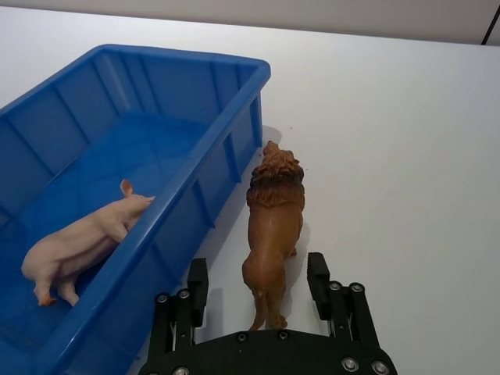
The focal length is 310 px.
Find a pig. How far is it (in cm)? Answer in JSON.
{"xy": [82, 238], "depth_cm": 19.7}
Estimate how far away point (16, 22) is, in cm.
57.4
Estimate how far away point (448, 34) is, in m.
0.378
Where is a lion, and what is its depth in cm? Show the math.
Position in the image: (273, 226)
Endpoints: (247, 234), (299, 237)
Size in the image = √((299 − 247)² + (237 − 234)²) = 52 px
Actual size ≈ 3.1 cm
Distance from the camera = focal length × actual size / size in the image = 310 × 3.1 / 52 = 18.5 cm
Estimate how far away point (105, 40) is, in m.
0.482
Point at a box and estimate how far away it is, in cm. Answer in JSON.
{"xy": [196, 55], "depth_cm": 26.3}
